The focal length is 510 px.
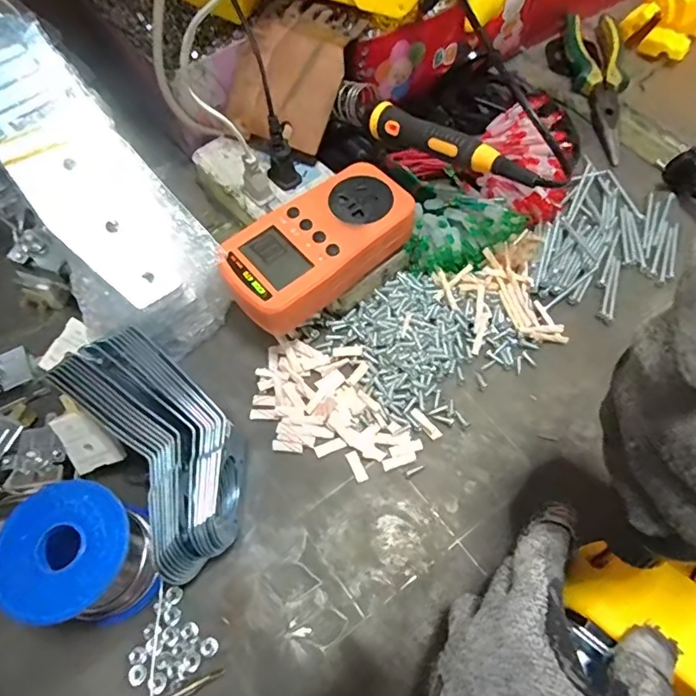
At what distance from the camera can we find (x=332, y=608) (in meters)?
0.280

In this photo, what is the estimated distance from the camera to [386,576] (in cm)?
28.9

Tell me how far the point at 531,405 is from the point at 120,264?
0.883 ft

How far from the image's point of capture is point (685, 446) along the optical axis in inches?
5.60

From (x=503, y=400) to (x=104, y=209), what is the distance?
27.2 centimetres

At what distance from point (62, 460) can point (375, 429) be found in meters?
0.187

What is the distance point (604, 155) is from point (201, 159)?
339 mm

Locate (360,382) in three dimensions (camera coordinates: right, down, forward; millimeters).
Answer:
(8, 23, 343)

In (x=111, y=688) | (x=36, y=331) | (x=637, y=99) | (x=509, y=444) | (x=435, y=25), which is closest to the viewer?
(x=111, y=688)

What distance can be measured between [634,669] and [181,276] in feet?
0.963

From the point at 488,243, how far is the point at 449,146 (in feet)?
0.248

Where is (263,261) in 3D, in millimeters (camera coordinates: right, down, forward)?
(-53, -55, 323)

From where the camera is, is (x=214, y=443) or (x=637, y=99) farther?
(x=637, y=99)

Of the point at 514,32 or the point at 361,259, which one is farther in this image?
the point at 514,32

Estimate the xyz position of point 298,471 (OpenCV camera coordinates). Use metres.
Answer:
(-0.031, 0.077, 0.319)

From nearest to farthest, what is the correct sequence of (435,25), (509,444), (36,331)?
(509,444) → (36,331) → (435,25)

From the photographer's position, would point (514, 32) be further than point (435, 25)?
Yes

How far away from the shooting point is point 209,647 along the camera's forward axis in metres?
0.273

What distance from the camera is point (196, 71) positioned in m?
0.389

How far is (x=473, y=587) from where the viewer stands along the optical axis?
0.286 metres

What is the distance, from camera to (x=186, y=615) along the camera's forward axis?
11.09 inches

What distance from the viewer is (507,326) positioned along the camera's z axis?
1.173 feet

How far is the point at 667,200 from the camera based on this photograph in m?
0.409
